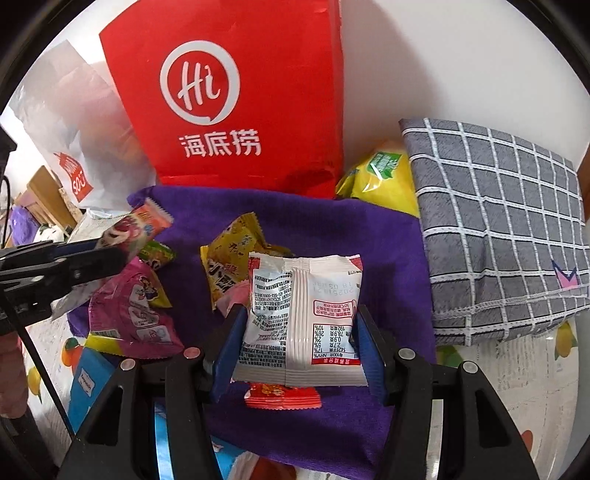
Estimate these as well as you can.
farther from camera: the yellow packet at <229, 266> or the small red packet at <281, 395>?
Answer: the yellow packet
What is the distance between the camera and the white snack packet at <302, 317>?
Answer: around 0.10 metres
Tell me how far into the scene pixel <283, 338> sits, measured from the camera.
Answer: around 0.10 metres
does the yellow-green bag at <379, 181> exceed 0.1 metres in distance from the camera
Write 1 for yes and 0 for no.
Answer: 1
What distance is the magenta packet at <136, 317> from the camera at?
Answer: around 0.14 metres
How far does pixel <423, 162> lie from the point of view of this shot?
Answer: around 0.19 metres
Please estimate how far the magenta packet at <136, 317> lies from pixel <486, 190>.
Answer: around 0.34 metres
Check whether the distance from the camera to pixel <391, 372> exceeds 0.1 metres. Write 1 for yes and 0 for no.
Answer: 0
